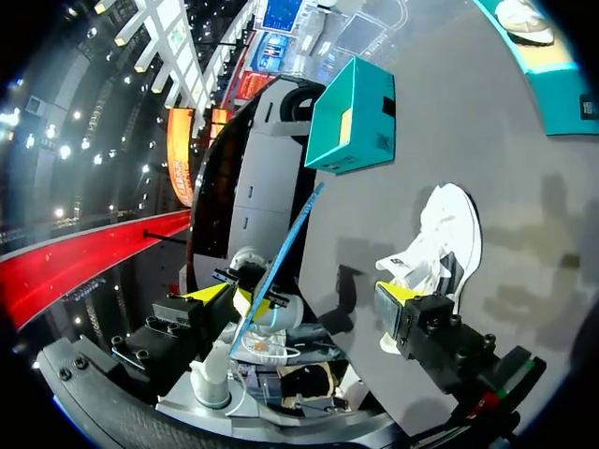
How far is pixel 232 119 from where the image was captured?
2.40 metres

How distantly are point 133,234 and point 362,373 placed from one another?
257.93 inches

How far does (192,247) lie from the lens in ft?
7.98

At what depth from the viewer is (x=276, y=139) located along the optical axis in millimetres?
2600

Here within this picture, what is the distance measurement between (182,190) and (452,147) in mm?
6814

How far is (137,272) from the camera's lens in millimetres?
4835

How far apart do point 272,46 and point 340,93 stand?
7.51m

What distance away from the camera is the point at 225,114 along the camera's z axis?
18.553ft

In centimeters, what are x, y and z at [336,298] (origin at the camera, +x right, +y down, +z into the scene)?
(12.4, 29.5, 65.5)

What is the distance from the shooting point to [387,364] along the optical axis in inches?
13.55

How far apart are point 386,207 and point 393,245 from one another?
10.5cm

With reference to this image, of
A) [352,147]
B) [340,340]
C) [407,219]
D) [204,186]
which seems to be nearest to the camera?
[407,219]

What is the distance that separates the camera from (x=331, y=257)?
0.75m

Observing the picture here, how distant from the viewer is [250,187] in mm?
2566

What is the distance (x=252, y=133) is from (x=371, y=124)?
2407 millimetres

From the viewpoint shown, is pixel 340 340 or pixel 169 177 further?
pixel 169 177

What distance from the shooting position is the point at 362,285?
524mm

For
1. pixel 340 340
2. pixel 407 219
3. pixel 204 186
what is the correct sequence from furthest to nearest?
pixel 204 186
pixel 340 340
pixel 407 219

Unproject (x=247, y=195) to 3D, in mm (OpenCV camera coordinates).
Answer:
(-719, -267, 2566)

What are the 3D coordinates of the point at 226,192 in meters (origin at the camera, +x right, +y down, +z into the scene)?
(-1.025, -0.323, 2.544)

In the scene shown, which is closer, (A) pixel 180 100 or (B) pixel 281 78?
(B) pixel 281 78

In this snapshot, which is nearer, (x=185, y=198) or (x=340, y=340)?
(x=340, y=340)

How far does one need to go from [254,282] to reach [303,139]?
2679 mm
